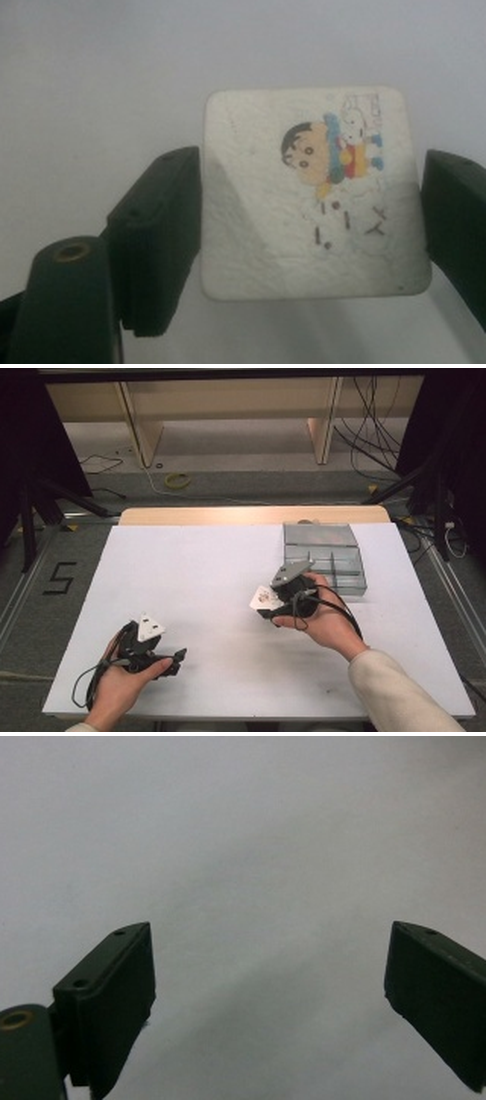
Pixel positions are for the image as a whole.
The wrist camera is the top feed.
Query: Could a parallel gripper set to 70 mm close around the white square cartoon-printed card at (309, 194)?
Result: yes
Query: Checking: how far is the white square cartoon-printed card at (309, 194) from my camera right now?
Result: 9 cm
